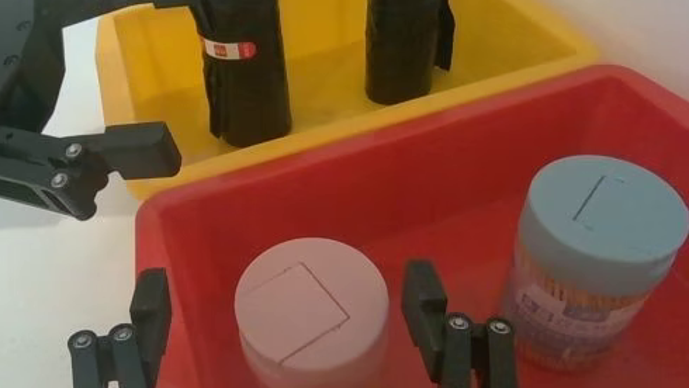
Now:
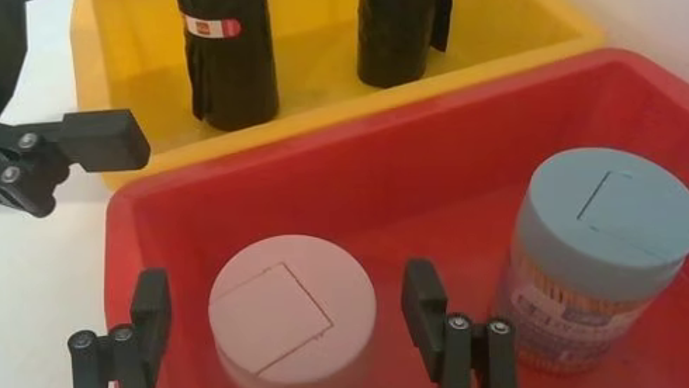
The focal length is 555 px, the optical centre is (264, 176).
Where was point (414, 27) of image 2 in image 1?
[419, 47]
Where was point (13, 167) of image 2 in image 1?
[62, 174]
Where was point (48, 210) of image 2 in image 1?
[90, 214]
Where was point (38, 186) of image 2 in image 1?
[83, 191]
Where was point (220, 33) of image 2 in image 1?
[236, 55]
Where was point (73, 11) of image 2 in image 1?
[98, 37]
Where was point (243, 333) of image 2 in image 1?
[267, 326]
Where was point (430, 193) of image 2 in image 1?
[438, 202]
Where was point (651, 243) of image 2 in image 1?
[642, 241]
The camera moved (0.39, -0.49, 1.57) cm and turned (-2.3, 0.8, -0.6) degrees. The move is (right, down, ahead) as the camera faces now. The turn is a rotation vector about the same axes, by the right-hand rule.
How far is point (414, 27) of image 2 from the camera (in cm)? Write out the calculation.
Same point in image 1: (419, 47)
Lens distortion: small
Without the rotation = (419, 47) rotated by (2.3, -0.8, 0.6) degrees = (414, 25)
Shift in y = 25 - 27 = -2 px, too small to triangulate
Depth ~ 30.9 cm
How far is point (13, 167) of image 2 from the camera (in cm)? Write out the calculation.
Same point in image 1: (62, 174)
Lens distortion: small
Without the rotation = (62, 174) rotated by (2.3, -0.8, 0.6) degrees = (53, 149)
Shift in x = 53 - 13 = 40 px
Pixels from centre = 53 - 264 = -211 px
Depth = (focal length * move right - pixels from centre * move ahead) / shift = (555 * 0.39 - (-211) * 1.57) / 40 = (216.45 - (-331.27)) / 40 = 547.72 / 40 = 13.7 cm
